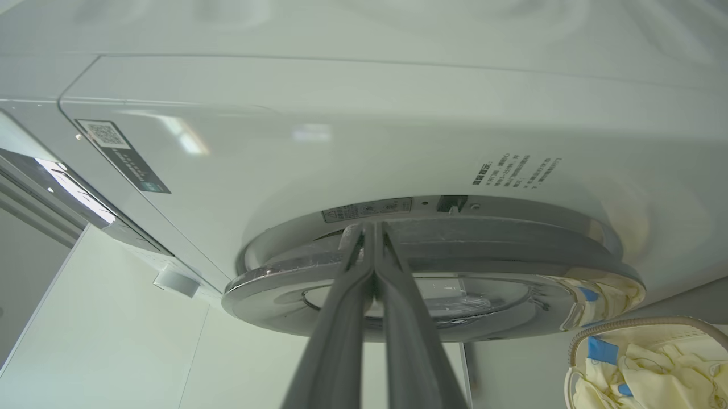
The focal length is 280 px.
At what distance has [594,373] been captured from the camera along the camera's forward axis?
41.0 cm

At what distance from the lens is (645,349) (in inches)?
14.69

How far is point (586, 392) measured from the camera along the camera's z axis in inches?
15.67
